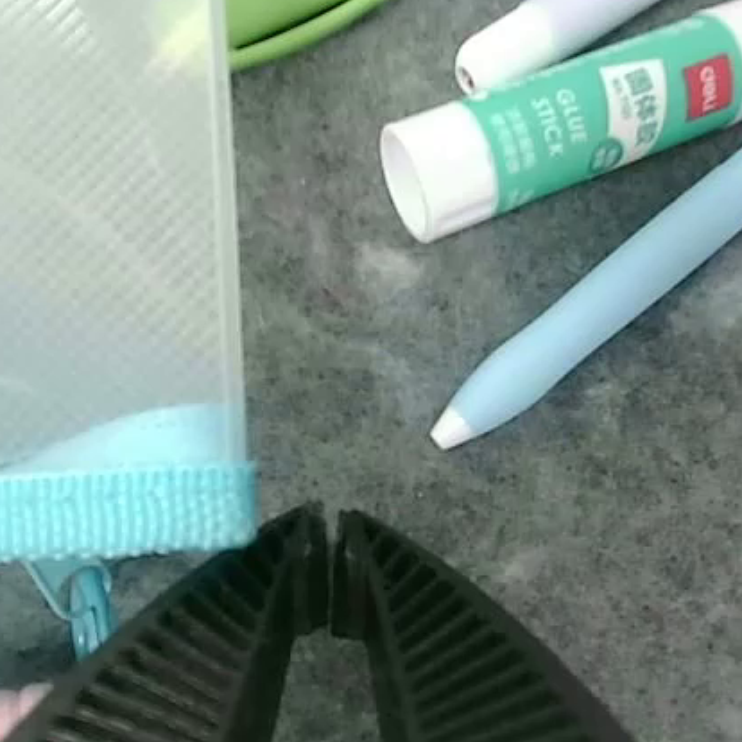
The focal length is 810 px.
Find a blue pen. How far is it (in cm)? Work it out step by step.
Pixel: (737, 192)
Opposite edges: (681, 198), (722, 246)
Size in pixels = sqrt((722 - 681)**2 + (246 - 198)**2) = 63 px
Actual size ~ 1.2 cm
Depth = focal length * actual size / size in pixels = 810 * 1.2 / 63 = 15.4 cm
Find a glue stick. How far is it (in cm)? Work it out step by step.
Pixel: (477, 156)
Opposite edges: (598, 51), (638, 158)
Size in pixels = sqrt((638 - 598)**2 + (158 - 51)**2) = 114 px
Actual size ~ 2.0 cm
Depth = focal length * actual size / size in pixels = 810 * 2.0 / 114 = 14.2 cm
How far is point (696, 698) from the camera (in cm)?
14.6
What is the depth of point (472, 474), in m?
0.142
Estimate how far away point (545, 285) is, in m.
0.147
